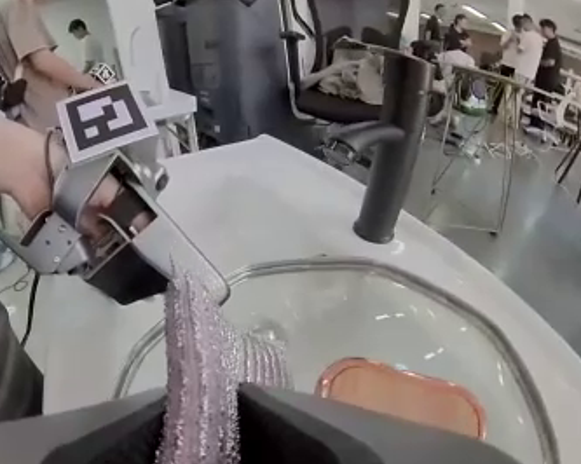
Is the surface at <311, 138> more in the foreground than the surface at <229, 81>?
no
Would the surface at <218, 241> be more than 7 inches from the camera in this shot?
yes
what is distance of the surface at <229, 236> to the camera
Round it. Tell me briefly.
12 inches from the camera.
